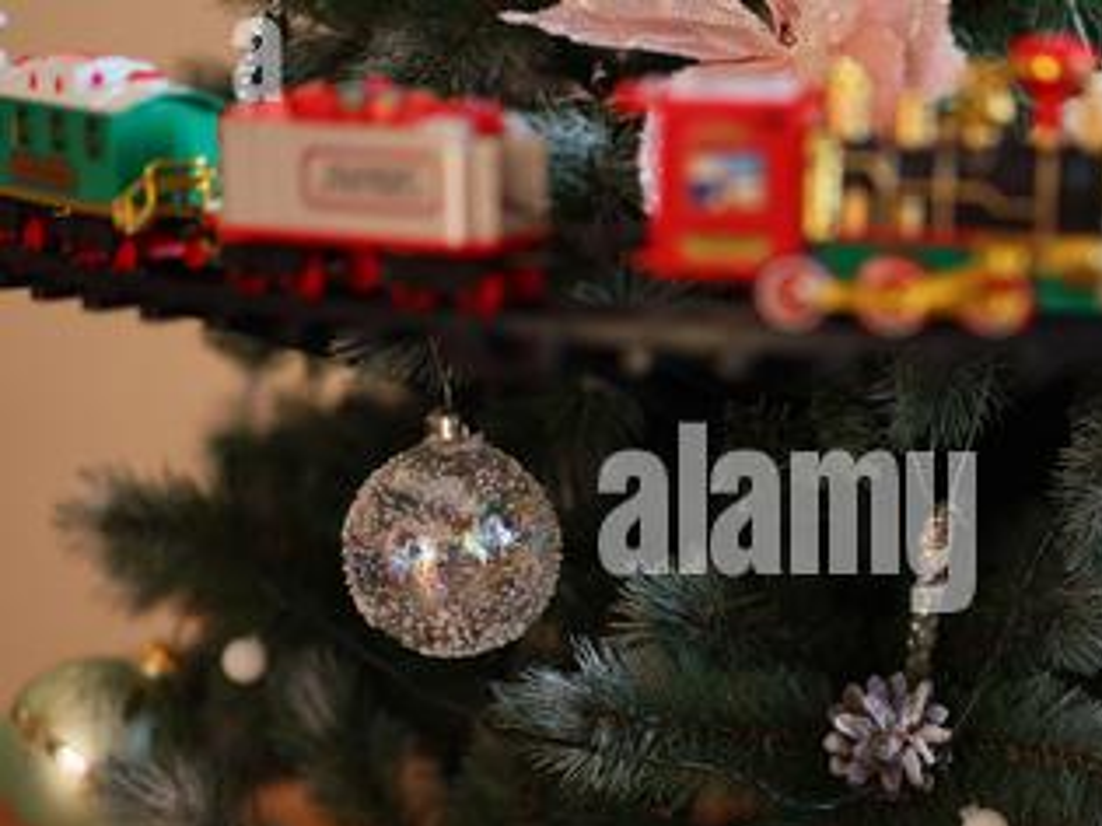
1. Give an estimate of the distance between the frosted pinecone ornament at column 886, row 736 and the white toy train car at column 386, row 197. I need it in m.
0.324 meters or so.
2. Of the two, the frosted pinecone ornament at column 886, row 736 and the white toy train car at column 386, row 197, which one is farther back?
The frosted pinecone ornament is the more distant one.
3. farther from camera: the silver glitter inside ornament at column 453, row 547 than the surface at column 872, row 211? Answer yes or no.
Yes.
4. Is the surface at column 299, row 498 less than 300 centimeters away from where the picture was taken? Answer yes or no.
Yes.
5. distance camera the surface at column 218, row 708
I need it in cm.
About 164.3 centimeters.
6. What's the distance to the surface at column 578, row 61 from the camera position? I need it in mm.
Close to 1431 millimeters.
